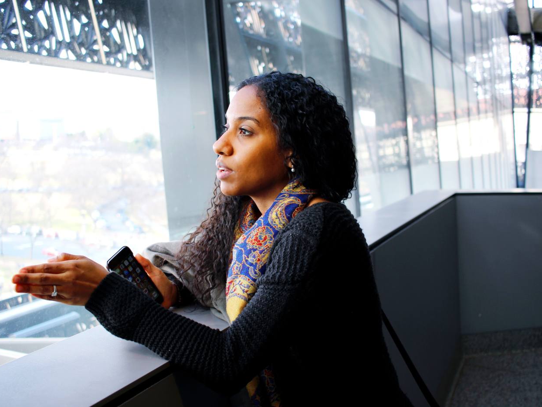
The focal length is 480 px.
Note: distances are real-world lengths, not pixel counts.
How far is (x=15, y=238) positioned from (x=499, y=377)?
3334 millimetres

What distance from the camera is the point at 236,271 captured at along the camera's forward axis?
106cm

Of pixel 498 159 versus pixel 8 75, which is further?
pixel 498 159

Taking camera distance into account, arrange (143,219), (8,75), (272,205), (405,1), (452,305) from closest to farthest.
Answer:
(272,205), (8,75), (143,219), (452,305), (405,1)

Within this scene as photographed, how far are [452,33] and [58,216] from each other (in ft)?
32.1

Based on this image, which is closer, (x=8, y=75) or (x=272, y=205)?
(x=272, y=205)

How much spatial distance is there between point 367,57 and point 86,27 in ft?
11.9

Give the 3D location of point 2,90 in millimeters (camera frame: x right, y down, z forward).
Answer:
(-799, -336, 1440)

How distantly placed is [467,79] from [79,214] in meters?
11.6

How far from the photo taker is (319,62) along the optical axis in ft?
12.2

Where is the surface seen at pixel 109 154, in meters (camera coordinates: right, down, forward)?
(-0.61, -0.19, 1.83)

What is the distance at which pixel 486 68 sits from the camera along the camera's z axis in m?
13.7

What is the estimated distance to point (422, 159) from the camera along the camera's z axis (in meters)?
7.05

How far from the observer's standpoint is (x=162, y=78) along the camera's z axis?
7.15 feet

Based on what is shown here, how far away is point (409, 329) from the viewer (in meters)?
2.40

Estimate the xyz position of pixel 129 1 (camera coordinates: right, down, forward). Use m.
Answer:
(-0.58, -0.82, 1.96)

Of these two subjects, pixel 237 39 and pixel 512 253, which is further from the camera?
pixel 512 253

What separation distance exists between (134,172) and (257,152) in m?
0.97

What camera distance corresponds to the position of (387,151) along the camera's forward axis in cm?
538

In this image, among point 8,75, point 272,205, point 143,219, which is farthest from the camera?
point 143,219

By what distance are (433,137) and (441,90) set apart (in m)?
1.24

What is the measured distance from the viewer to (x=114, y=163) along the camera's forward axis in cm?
186

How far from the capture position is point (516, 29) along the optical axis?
59.5 ft
